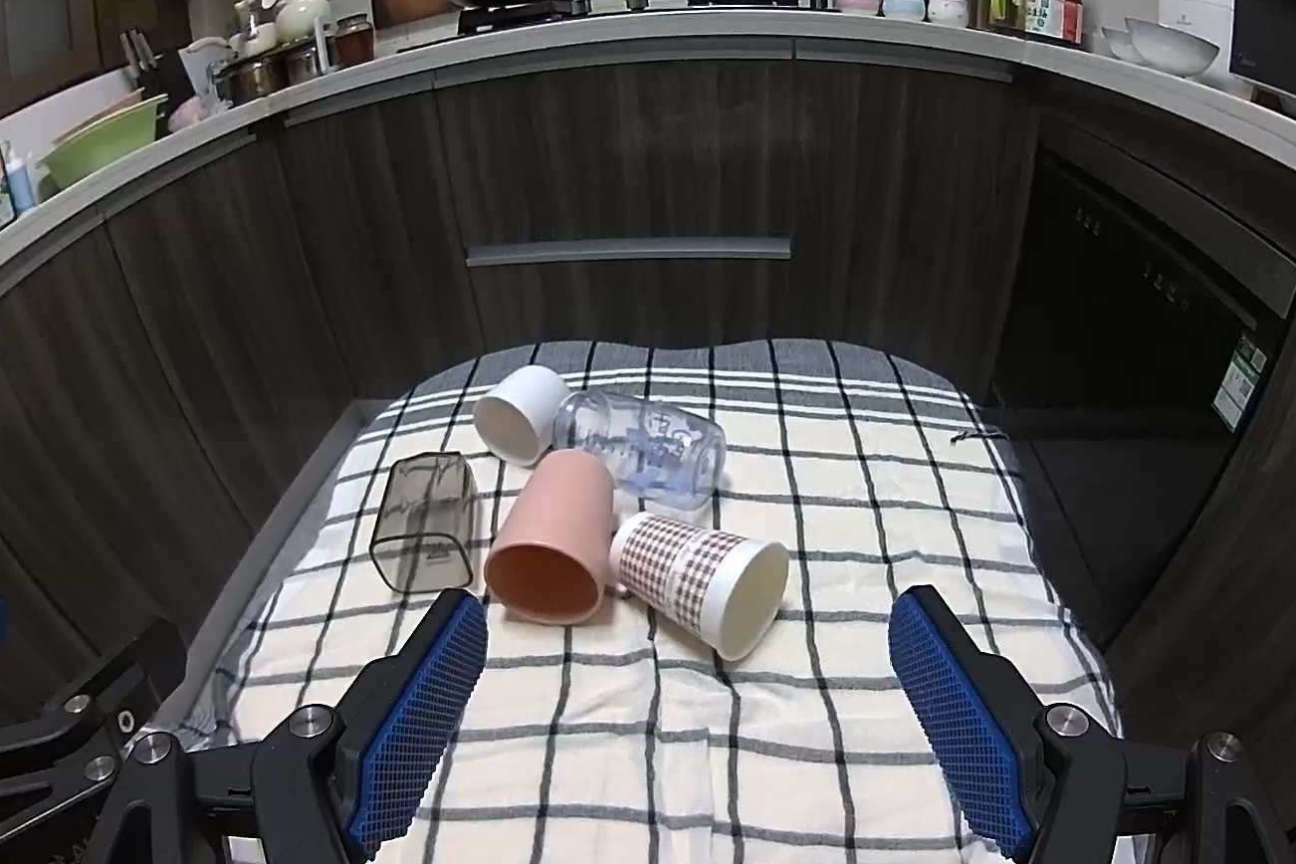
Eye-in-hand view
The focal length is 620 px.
**From this vantage point, how far off is the pink cup?**
34.4 centimeters.

**From this vantage point, how far off is the tabletop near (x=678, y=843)?**
26.2 centimeters.

**How much jaw opening does the pink cup require?**
6.8 centimeters.

**What is the true length of the pink cup, not its size in pixels?**
12.0 centimeters.

**Say how far the pink cup near (x=548, y=539) is from the tabletop.**
18.5 centimeters.

